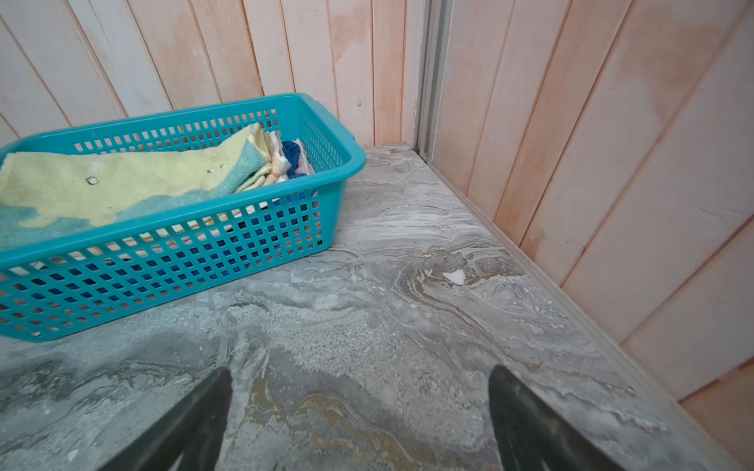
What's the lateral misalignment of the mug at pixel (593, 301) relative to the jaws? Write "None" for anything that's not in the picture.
None
Would you say the teal basket at pixel (163, 252) is less than 40 cm from the gripper's fingertips? Write "None" for anything that's not in the picture.
Yep
